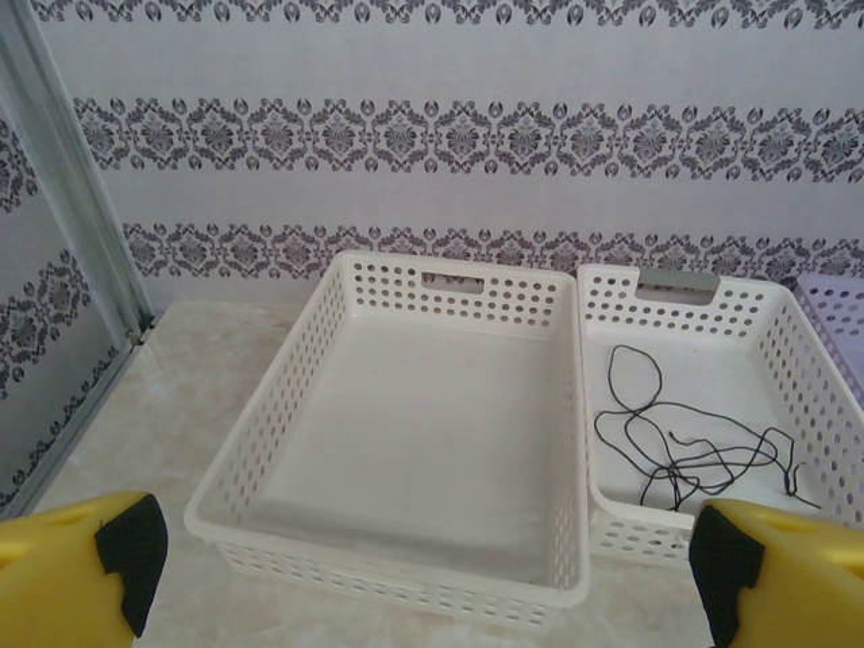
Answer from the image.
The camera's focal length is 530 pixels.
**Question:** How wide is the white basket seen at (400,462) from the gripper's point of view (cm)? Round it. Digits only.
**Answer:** 25

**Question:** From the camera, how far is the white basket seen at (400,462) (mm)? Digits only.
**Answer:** 462

